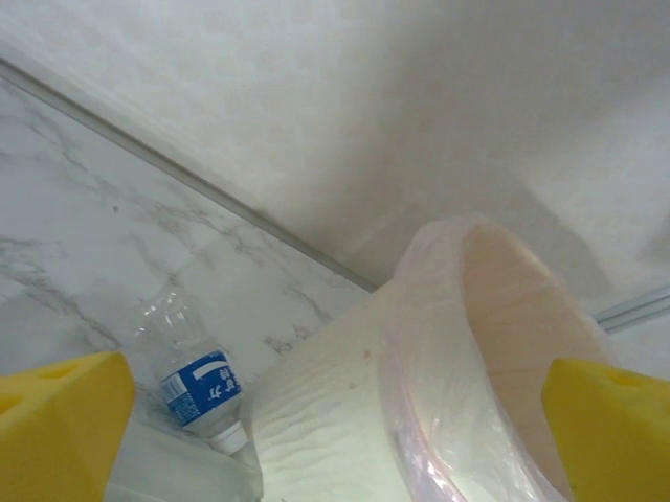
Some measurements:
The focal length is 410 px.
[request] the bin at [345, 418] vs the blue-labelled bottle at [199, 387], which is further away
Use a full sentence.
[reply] Out of the bin at [345, 418] and the blue-labelled bottle at [199, 387], the one further from the camera is the blue-labelled bottle.
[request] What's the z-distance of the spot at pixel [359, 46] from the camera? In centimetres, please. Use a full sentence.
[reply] Measured from the camera, the spot at pixel [359, 46] is 43.5 cm away.
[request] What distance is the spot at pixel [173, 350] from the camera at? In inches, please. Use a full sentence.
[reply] The estimated depth of the spot at pixel [173, 350] from the camera is 16.7 in.
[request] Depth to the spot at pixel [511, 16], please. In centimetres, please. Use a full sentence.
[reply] The spot at pixel [511, 16] appears at a camera distance of 40.4 cm.
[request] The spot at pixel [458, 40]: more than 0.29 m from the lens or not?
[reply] yes
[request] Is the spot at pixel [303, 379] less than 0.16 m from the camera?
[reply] no
